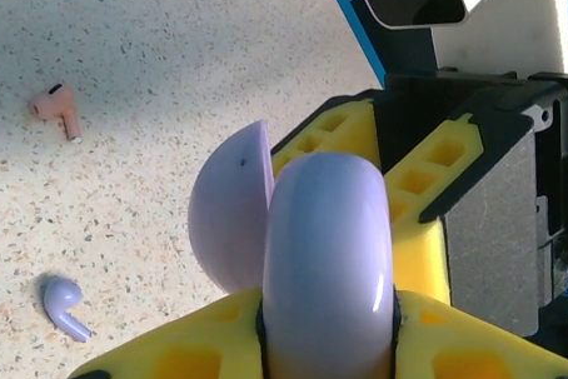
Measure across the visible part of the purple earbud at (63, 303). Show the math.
Physical size ≈ 2.9 cm
Opposite edges: (58, 277), (71, 337)
Apparent size = √((71 - 58)² + (337 - 277)²) = 61 px
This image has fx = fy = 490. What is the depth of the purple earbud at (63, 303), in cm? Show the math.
Depth = focal length · physical size / apparent size = 490 · 2.9 / 61 = 23.3 cm
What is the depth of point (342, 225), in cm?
7.1
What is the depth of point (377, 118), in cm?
16.2
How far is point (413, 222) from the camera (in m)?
0.106
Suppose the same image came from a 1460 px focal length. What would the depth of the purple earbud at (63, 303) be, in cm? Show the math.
Depth = focal length · physical size / apparent size = 1460 · 2.9 / 61 = 69.4 cm
